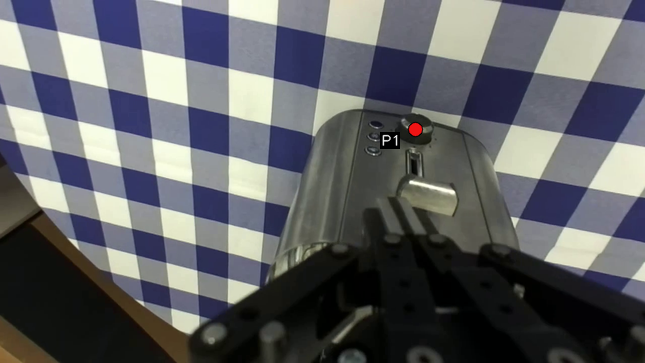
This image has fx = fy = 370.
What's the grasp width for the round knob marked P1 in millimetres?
25 mm
